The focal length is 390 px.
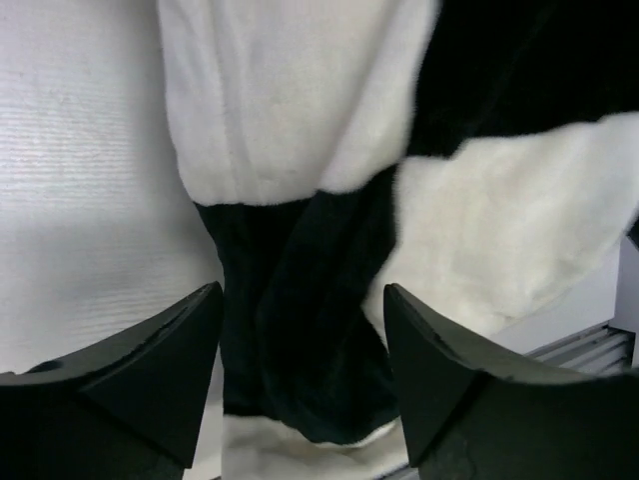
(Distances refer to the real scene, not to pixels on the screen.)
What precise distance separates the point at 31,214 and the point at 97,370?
175 mm

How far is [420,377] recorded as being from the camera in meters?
0.10

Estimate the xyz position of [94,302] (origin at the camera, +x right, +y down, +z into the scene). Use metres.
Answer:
(-0.127, 0.033, 0.222)

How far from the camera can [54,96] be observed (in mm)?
202

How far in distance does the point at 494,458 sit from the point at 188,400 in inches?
3.17

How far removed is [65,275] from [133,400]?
0.17 m

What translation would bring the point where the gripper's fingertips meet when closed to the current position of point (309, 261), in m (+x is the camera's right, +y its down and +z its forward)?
(0.001, -0.010, 0.021)

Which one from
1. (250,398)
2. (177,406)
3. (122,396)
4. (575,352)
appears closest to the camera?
(122,396)

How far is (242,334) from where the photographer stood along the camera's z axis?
0.18m

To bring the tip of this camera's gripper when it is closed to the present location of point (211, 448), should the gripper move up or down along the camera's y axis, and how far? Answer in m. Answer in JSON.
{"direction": "down", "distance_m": 0.124}

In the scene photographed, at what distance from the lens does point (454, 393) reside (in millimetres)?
72

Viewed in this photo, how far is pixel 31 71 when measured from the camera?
0.643 feet

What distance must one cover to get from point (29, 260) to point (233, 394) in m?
0.13

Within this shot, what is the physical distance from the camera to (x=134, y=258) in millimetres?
231

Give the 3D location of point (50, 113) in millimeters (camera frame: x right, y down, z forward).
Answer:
(-139, -68, 202)

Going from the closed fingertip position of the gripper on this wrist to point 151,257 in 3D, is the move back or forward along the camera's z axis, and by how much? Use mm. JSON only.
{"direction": "forward", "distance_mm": 87}

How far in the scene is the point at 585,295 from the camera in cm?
58.8

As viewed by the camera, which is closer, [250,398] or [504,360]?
[504,360]

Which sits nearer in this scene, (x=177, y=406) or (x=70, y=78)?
(x=177, y=406)

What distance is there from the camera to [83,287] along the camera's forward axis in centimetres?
21.8

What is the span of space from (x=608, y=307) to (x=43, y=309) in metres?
0.77

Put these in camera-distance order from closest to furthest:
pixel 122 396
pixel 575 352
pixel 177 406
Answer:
pixel 122 396 → pixel 177 406 → pixel 575 352

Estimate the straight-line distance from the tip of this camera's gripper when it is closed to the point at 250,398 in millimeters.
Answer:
84

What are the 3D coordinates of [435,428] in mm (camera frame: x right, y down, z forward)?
(26, 40, 85)

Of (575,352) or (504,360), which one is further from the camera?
(575,352)

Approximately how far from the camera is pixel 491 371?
2.72 inches
